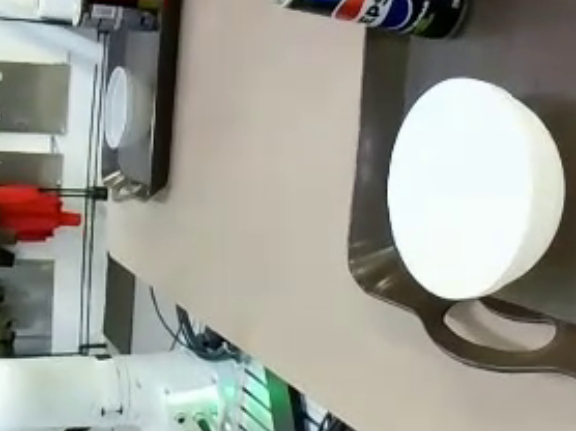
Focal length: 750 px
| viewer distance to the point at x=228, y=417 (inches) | 44 |
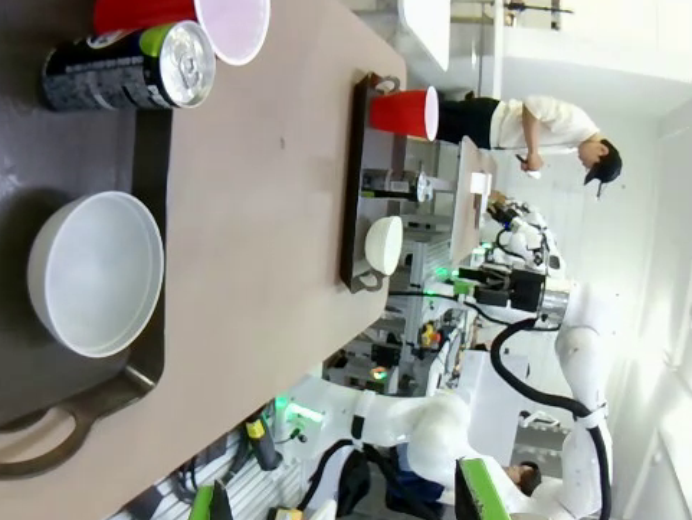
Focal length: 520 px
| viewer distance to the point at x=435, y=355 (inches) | 105 |
